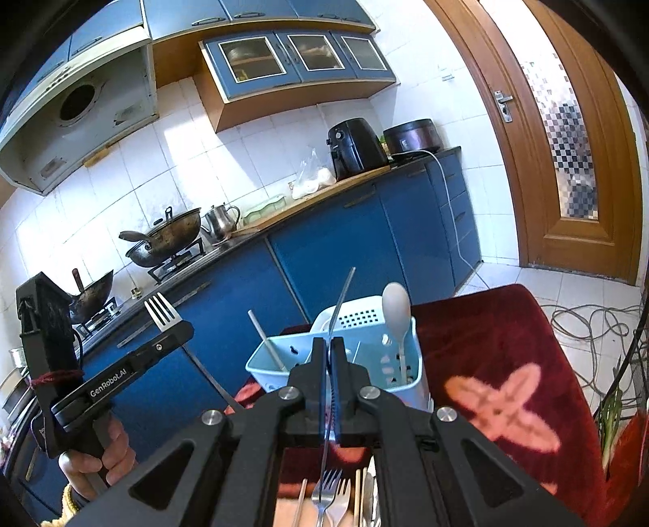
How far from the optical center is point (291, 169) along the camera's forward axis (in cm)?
122.4

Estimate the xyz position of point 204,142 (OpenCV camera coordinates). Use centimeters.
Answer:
(-59.3, -67.7, 97.2)

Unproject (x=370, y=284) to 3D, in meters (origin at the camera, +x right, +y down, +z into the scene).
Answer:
(0.173, 0.011, 0.940)

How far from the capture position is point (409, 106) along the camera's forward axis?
1.230 meters

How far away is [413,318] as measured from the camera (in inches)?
8.95

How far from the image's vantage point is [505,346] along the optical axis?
0.929 ft

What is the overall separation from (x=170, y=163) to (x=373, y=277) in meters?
1.062

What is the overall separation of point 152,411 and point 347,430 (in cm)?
83.3

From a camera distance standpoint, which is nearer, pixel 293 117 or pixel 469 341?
pixel 469 341

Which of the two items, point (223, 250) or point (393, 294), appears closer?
point (393, 294)

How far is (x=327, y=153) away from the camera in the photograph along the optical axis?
112.4cm

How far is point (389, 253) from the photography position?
969 mm

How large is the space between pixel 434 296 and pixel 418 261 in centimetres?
23.4

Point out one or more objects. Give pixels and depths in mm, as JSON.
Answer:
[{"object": "dark red cloth", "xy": [486, 345], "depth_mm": 305}, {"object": "caddy", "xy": [264, 371], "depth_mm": 251}, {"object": "spoon", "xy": [395, 310], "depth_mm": 227}]

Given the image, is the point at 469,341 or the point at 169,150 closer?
the point at 469,341

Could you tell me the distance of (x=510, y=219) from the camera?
1.135 m

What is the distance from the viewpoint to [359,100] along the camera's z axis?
1369 millimetres

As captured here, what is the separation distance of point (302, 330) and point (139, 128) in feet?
3.995
